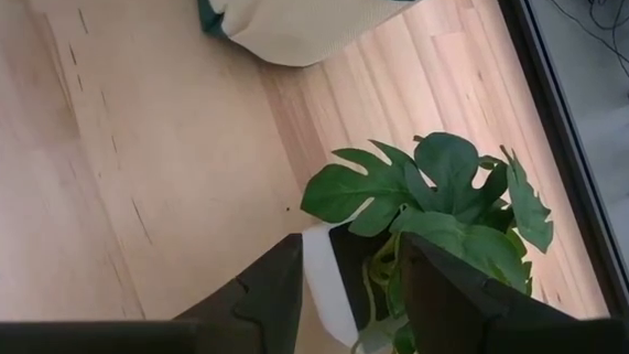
> hey which is further back, pixel (402, 41) or pixel (272, 47)
pixel (402, 41)
> Depth to pixel (441, 197), please. Round it.
6 inches
> Report the depth value at pixel (217, 269). Round it.
8 inches
> How much distance separates the camera from pixel (383, 105)? Round it.
11 inches
> Compute the norm of the vector from pixel (217, 269) to pixel (43, 318). Round it.
3 inches
> So is pixel (89, 116) further from the camera than 11 inches, would you say?
nope
> Pixel (43, 318) is how far from the camera? Round it.
7 inches
